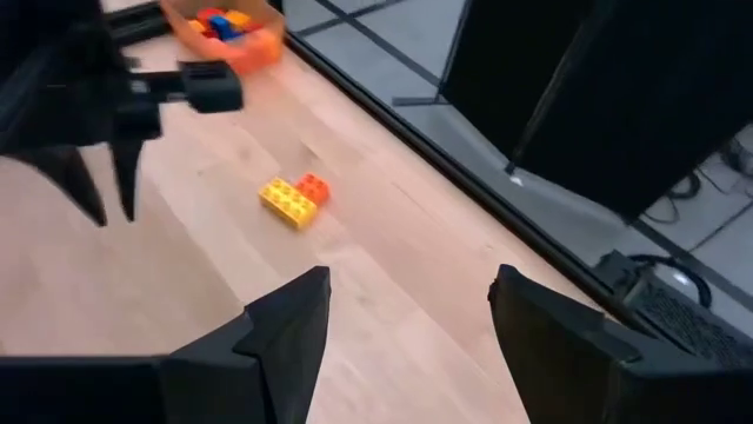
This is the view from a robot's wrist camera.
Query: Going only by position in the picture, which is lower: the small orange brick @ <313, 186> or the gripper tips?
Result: The gripper tips.
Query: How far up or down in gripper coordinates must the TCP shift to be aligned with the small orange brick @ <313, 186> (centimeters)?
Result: Down by 7.6 centimeters.
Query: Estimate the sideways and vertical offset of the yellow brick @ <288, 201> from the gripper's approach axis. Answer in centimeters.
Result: Left by 11.5 centimeters and down by 8.8 centimeters.
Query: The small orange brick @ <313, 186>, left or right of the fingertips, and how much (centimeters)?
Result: Left by 8.9 centimeters.
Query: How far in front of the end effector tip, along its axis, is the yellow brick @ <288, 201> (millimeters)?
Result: Around 328 millimeters.
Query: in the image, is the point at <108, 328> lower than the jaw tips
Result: Yes.
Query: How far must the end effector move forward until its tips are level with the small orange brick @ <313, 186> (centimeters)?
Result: Around 35.1 centimeters.
